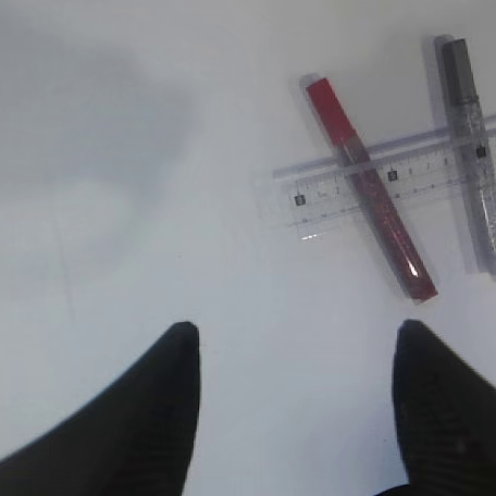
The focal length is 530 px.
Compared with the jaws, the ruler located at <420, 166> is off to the right.
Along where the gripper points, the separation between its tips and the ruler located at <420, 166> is 17.4 cm.
